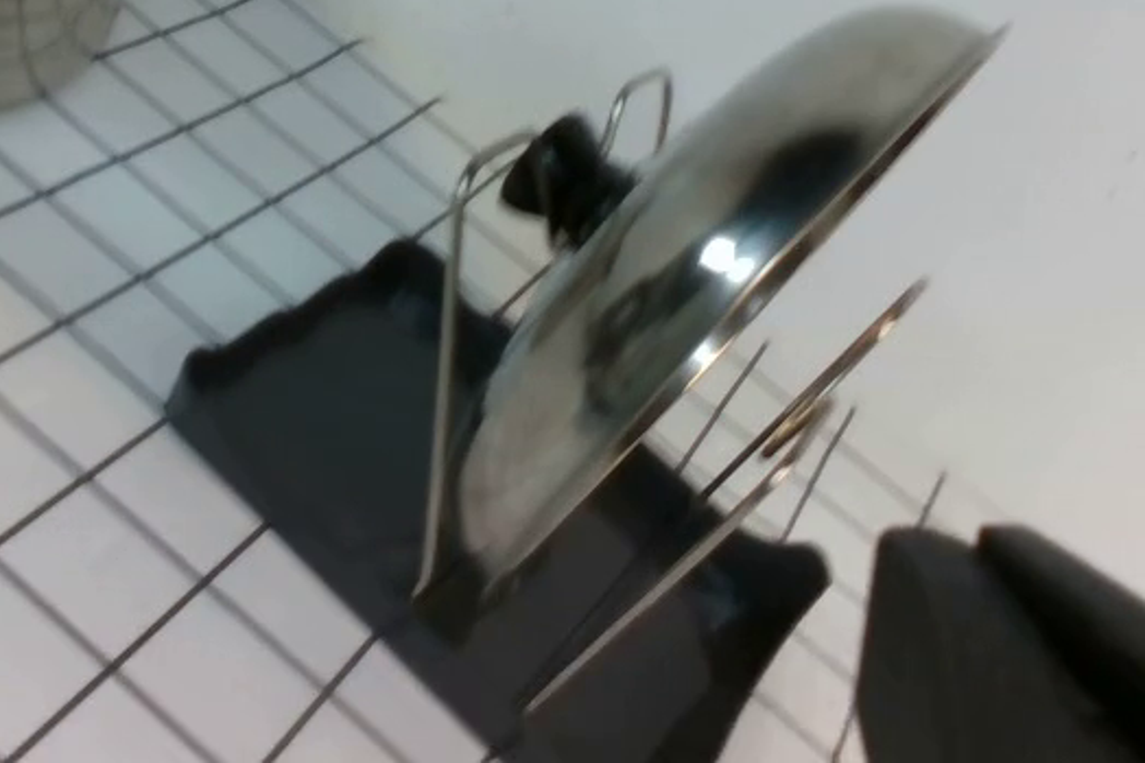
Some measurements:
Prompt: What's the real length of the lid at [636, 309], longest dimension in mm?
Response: Roughly 157 mm at its longest.

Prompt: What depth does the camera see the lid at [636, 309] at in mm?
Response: Approximately 276 mm.

